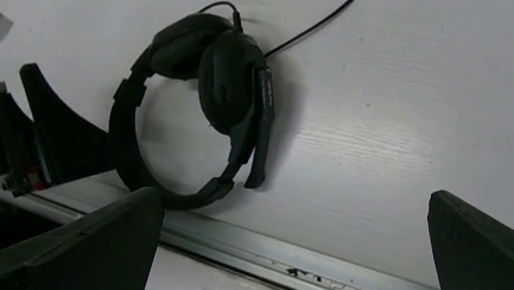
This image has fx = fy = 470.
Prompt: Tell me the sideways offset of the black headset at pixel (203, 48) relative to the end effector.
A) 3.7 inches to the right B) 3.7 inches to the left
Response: B

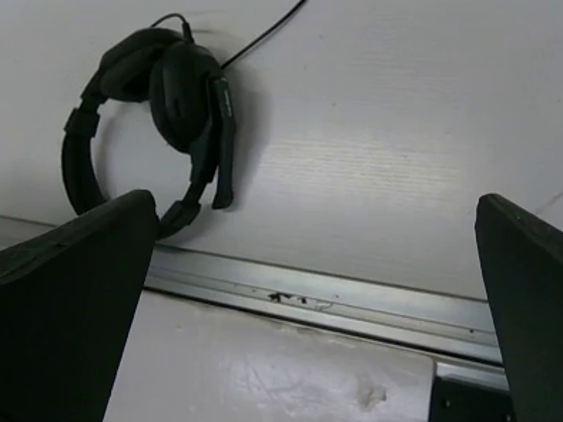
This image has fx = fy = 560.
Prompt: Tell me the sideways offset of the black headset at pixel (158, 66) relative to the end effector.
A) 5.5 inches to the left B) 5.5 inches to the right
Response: A

